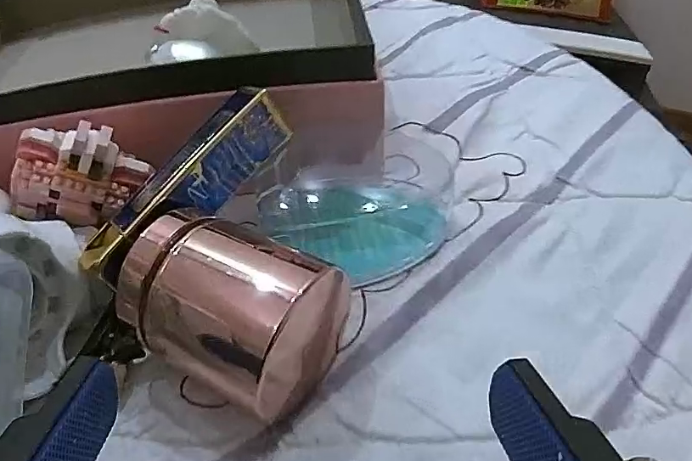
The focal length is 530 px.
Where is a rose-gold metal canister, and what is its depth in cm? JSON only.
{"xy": [241, 312], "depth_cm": 12.3}
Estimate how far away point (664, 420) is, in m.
0.12
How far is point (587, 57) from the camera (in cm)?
94.4
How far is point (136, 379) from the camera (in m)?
0.15
